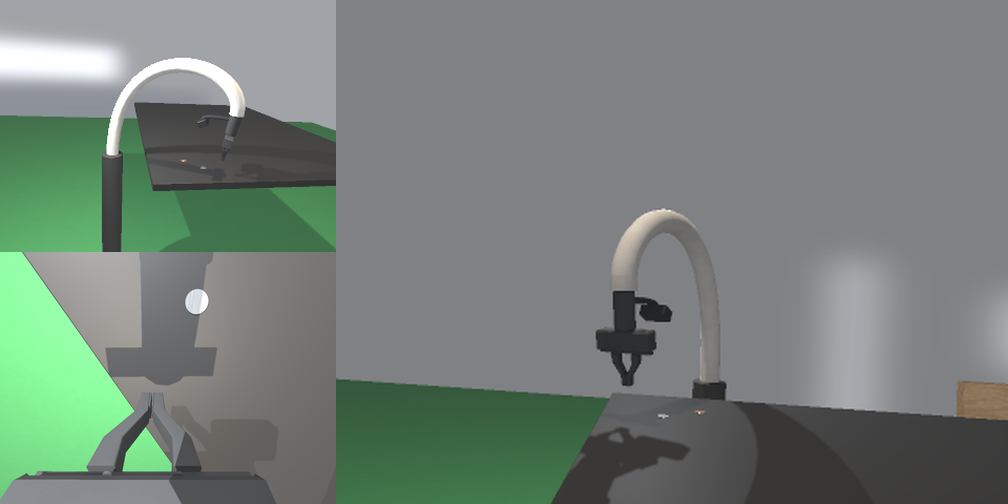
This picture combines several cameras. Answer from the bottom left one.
1. In the approach direction, what's the distance between the fingertips and the coin located at 196,301?
(A) 18.0 centimeters
(B) 7.7 centimeters
(C) 11.8 centimeters
(D) 5.0 centimeters
B
2. Does aligning the hand with the coin located at 196,301 involve moving right?
(A) No
(B) Yes
B
